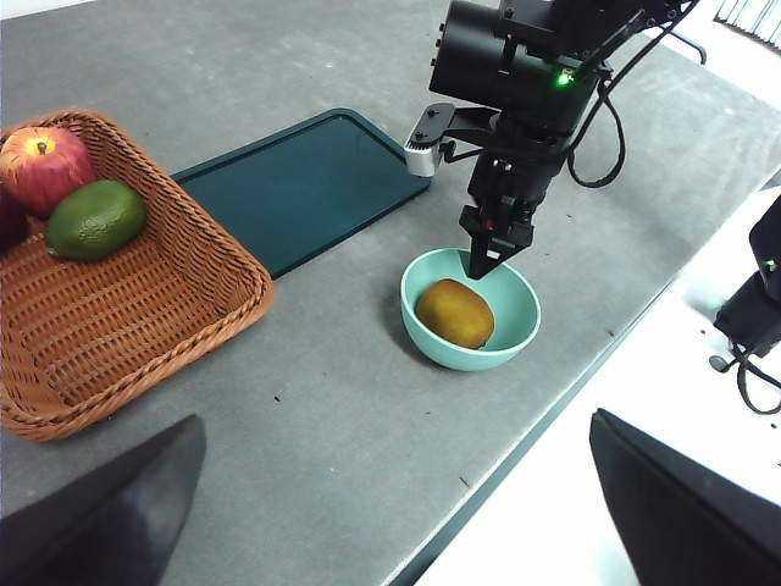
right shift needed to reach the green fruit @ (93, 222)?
no

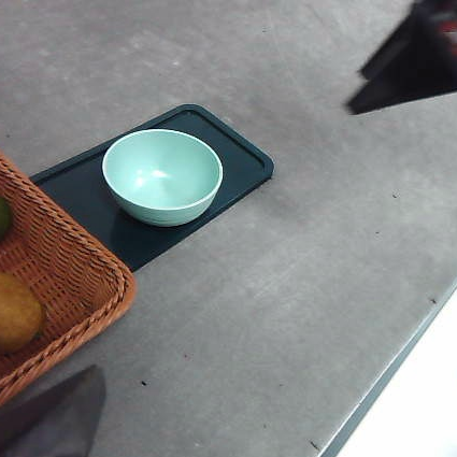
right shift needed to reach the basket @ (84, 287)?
no

